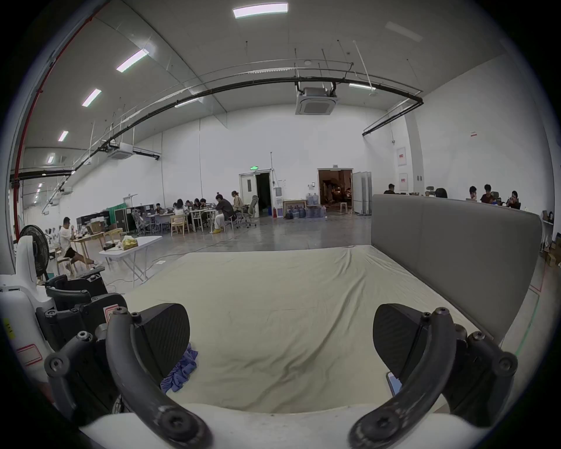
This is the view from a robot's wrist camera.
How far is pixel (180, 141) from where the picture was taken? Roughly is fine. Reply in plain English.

The distance from the camera to pixel (180, 141) comes out to 22 feet.

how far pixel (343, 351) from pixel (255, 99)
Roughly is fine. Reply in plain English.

Measured in 3D, the distance from pixel (343, 351) to pixel (255, 99) is 26 feet.

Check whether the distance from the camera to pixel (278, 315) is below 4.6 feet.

Yes.

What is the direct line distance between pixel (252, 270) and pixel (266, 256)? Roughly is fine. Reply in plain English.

The distance separating pixel (252, 270) and pixel (266, 256) is roughly 1 foot.

